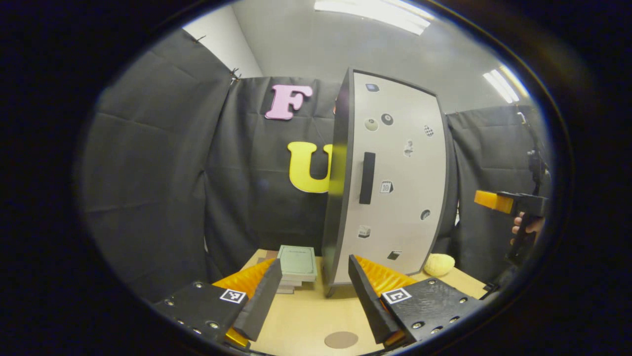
Euclidean distance point (207,205) to point (395,144) (m) = 1.01
lens-to-point (325,193) distance (m) = 0.87
camera-to-point (288,122) distance (m) = 0.93
